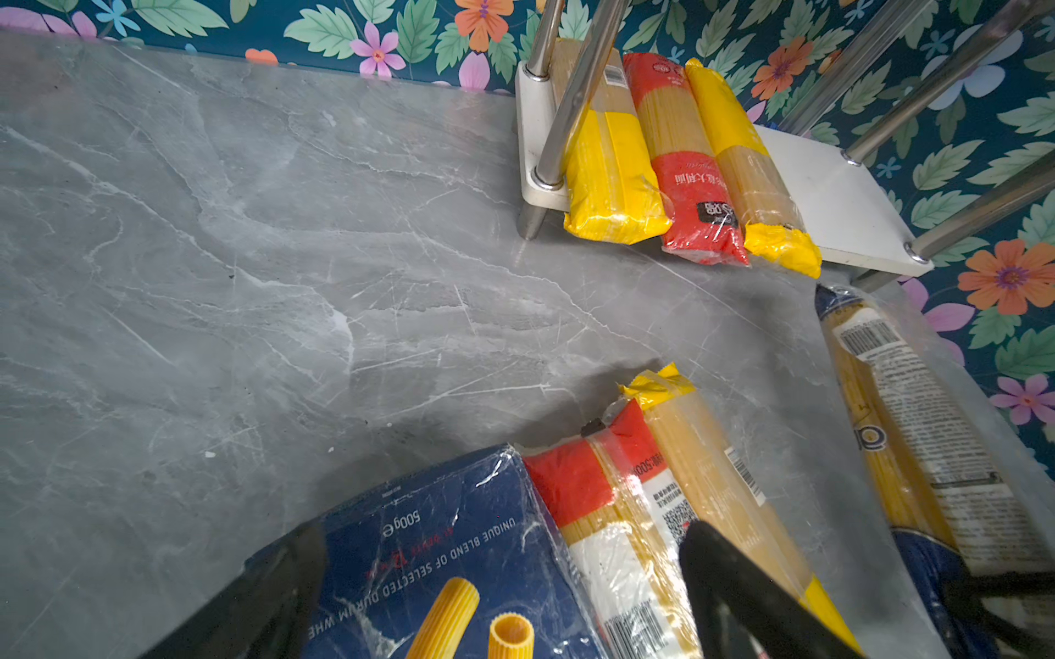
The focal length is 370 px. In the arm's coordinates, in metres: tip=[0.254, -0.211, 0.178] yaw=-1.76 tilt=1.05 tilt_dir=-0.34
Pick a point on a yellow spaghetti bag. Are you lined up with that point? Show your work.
Yellow spaghetti bag: pixel (778, 241)
Where the gripper would land, going straight down: (456, 559)
Gap right in the image ≈ 0.263 m
Gap up in the image ≈ 0.227 m
Image right, in the arm's axes = (cos(yaw), sin(yaw)) = (cos(-1.76), sin(-1.76)) = (-0.188, -0.982)
Image up, in the arm's axes = (-sin(yaw), cos(yaw)) = (0.982, -0.188)
Move = gap right * image right + gap up * image up = 0.263 * (-0.188, -0.982) + 0.227 * (0.982, -0.188) = (0.173, -0.301) m
New position = tip + move = (0.254, -0.211) + (0.173, -0.301) = (0.427, -0.512) m
Distance to move = sqrt(0.173^2 + (-0.301)^2) = 0.347 m
Lined up (within 0.02 m)? 0.347 >= 0.02, so no
